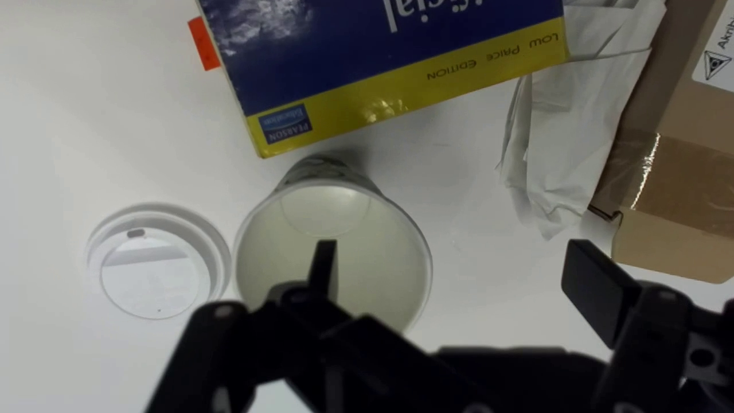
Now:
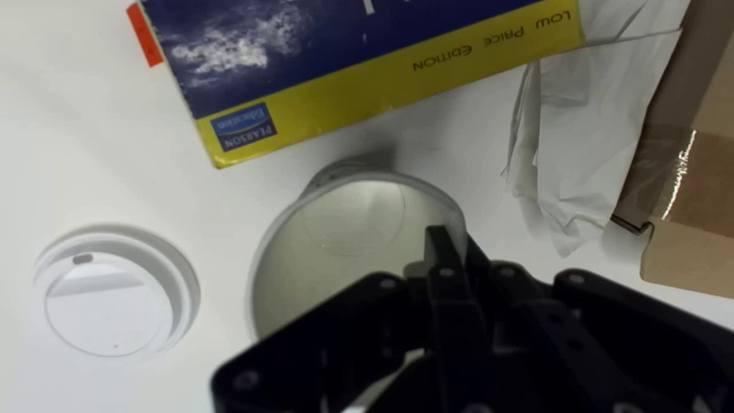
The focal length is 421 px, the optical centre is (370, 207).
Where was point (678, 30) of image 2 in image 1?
[648, 49]
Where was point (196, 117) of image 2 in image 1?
[246, 114]
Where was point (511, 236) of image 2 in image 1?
[503, 221]
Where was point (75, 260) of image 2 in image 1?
[129, 234]
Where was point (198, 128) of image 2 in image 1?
[247, 123]
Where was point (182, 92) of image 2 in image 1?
[236, 93]
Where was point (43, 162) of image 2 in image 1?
[103, 148]
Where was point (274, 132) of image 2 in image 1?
[310, 128]
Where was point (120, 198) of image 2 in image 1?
[168, 181]
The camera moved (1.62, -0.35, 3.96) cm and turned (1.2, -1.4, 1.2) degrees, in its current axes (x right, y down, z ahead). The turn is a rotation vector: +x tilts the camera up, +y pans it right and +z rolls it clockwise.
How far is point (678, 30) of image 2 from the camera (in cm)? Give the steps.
Match in image 1: (648, 49)
Lens distortion: small
With the camera's turn undone = (648, 49) rotated by (-1.2, 1.4, -1.2) degrees = (657, 51)
Shift in x = 657 - 678 = -21 px
Pixels from centre = 657 - 370 = 287 px
Depth = (focal length * move right - pixels from centre * move ahead) / shift = (421 * 1.62 - 287 * 3.96) / (-21) = (682.02 - 1136.52) / (-21) = -454.5 / (-21) = 21.6 cm
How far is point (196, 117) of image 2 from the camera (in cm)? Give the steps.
Match in image 1: (246, 114)
Lens distortion: small
With the camera's turn undone = (246, 114) rotated by (-1.2, 1.4, -1.2) degrees = (256, 126)
Shift in x = 256 - 196 = 60 px
Pixels from centre = 256 - 370 = -114 px
Depth = (focal length * move right - pixels from centre * move ahead) / shift = (421 * 1.62 - (-114) * 3.96) / 60 = (682.02 - (-451.44)) / 60 = 1133.46 / 60 = 18.9 cm
